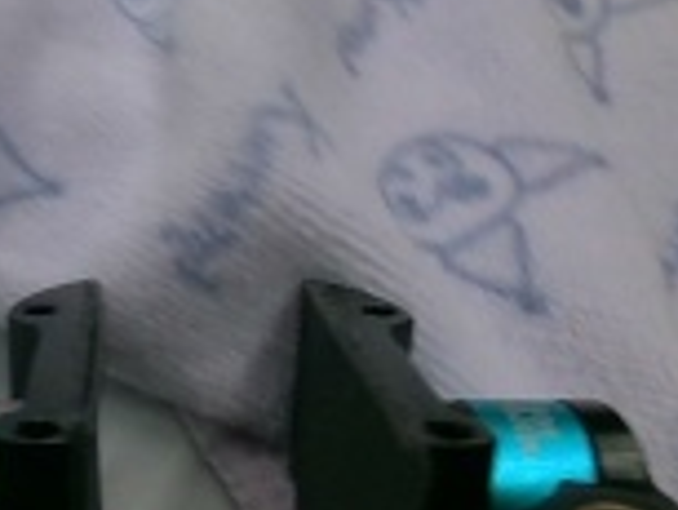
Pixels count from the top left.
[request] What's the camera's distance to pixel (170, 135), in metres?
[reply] Depth: 0.105 m.
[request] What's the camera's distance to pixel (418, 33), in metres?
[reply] Depth: 0.139 m.
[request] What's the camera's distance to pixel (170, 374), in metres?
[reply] Depth: 0.097 m.
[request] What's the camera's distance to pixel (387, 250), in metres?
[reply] Depth: 0.109 m.
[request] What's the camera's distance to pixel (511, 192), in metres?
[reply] Depth: 0.124 m.
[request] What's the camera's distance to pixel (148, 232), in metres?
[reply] Depth: 0.098 m.
